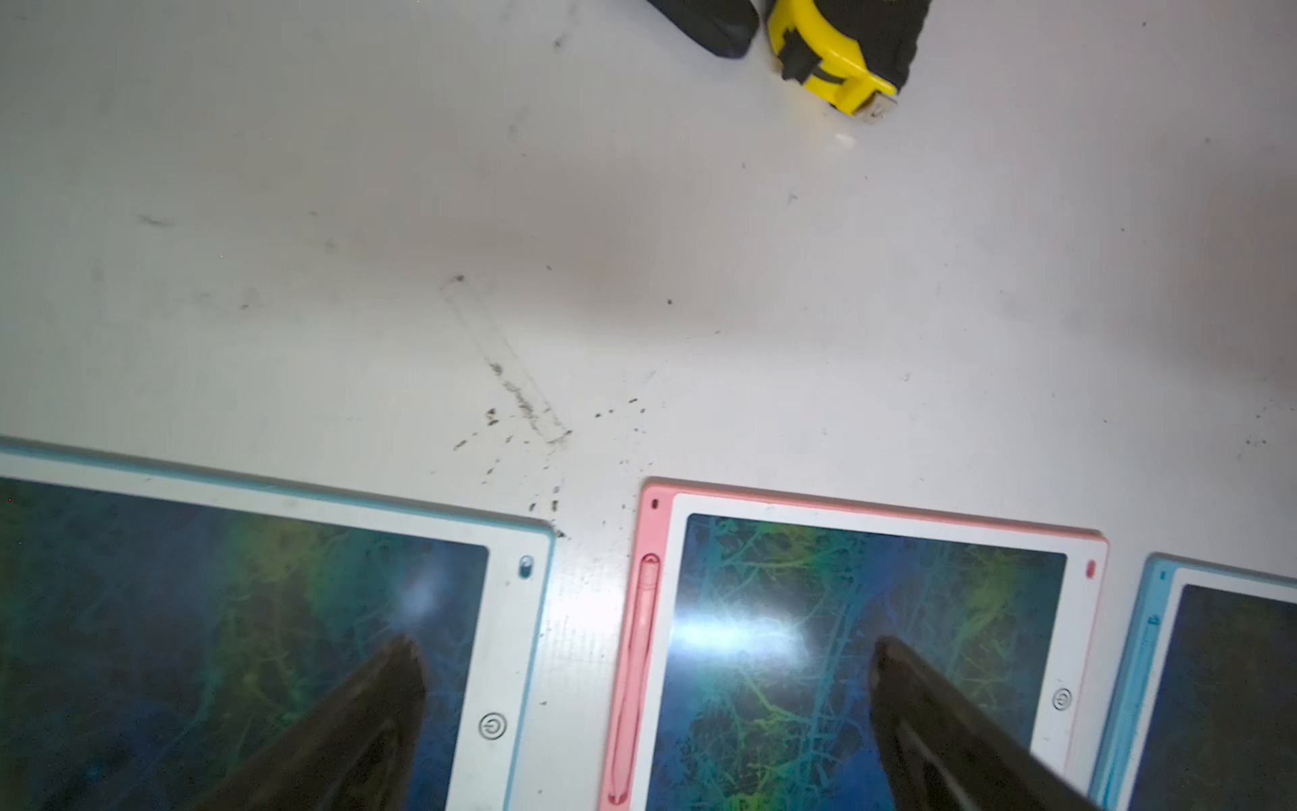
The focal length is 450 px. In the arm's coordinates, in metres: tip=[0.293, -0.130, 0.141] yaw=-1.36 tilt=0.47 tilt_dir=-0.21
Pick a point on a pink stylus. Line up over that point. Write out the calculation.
Pink stylus: pixel (636, 688)
Going straight down, the gripper lands at: (594, 499)
Offset right in the image ≈ 0.021 m
Offset up in the image ≈ -0.094 m
Image right, in the arm's axes = (cos(yaw), sin(yaw)) = (cos(-1.36), sin(-1.36)) = (0.209, -0.978)
Image up, in the arm's axes = (-sin(yaw), cos(yaw)) = (0.978, 0.209)
Move = offset right · image right + offset up · image up = 0.021 · (0.209, -0.978) + (-0.094) · (0.978, 0.209) = (-0.088, -0.040) m
New position = tip + move = (0.293, -0.130) + (-0.088, -0.040) = (0.205, -0.170) m
Length of the move = √((-0.088)² + (-0.040)²) = 0.097 m
Lined up before the move (within 0.02 m)? 0.097 ≥ 0.02, so no
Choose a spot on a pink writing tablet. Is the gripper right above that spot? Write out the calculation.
Pink writing tablet: pixel (877, 515)
Going straight down, the gripper lands at: (594, 499)
Offset right in the image ≈ 0.152 m
Offset up in the image ≈ -0.014 m
Image right, in the arm's axes = (cos(yaw), sin(yaw)) = (cos(-1.36), sin(-1.36)) = (0.209, -0.978)
Image up, in the arm's axes = (-sin(yaw), cos(yaw)) = (0.978, 0.209)
Move = offset right · image right + offset up · image up = 0.152 · (0.209, -0.978) + (-0.014) · (0.978, 0.209) = (0.018, -0.152) m
New position = tip + move = (0.293, -0.130) + (0.018, -0.152) = (0.311, -0.282) m
Length of the move = √(0.018² + (-0.152)²) = 0.153 m
Lined up (within 0.02 m)? 0.153 ≥ 0.02, so no
